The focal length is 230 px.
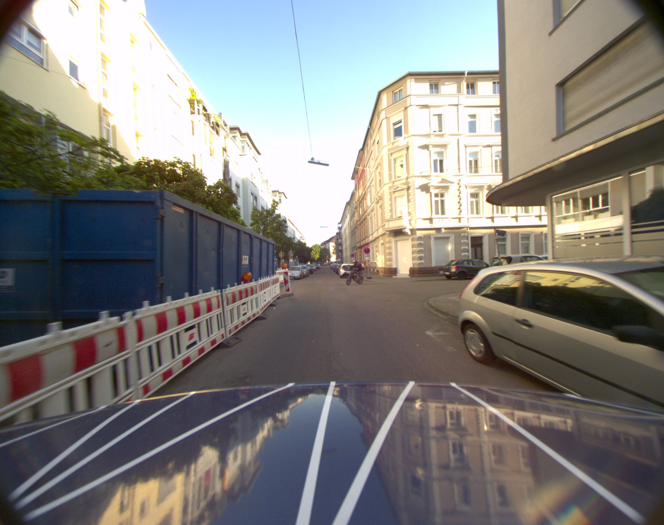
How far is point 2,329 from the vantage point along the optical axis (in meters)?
2.88

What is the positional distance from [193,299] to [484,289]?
14.9ft

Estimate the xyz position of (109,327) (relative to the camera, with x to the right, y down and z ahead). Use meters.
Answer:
(-2.81, 0.78, 2.92)

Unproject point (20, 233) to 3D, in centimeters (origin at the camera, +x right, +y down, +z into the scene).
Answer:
(-388, -40, 289)

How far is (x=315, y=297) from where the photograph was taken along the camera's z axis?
11.2 meters

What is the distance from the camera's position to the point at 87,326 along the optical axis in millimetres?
2910

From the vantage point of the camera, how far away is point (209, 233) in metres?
4.47

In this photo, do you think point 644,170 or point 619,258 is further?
point 619,258

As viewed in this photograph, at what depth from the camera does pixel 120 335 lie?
261 centimetres

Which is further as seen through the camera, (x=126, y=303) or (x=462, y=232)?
(x=462, y=232)

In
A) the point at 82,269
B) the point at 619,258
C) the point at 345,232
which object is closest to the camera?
the point at 82,269

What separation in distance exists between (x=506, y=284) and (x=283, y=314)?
6.24m

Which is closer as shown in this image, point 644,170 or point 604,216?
point 644,170

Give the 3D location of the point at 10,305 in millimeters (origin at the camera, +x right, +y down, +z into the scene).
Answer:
(-4019, 507, 2902)

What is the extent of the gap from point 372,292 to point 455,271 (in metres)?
7.56

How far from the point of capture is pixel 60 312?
294 cm

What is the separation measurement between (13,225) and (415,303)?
952 centimetres

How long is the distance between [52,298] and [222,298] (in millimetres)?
2194

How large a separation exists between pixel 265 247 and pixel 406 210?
50.0ft

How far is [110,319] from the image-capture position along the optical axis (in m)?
2.97

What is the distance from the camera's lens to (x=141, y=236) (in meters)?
2.96

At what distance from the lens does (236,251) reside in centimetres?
567

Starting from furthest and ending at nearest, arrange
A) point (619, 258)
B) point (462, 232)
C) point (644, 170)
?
point (462, 232) > point (619, 258) > point (644, 170)
